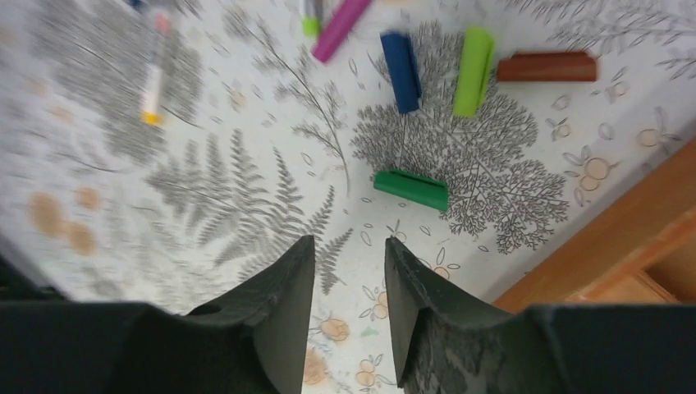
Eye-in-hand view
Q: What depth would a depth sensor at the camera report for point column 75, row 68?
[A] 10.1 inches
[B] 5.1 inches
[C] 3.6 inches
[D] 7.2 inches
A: A
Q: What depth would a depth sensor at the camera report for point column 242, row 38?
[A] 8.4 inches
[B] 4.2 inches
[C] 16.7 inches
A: A
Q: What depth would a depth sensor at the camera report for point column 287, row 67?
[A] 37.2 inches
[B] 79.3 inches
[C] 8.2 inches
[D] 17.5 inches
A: C
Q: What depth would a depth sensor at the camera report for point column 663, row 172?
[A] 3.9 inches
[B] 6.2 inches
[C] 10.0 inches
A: B
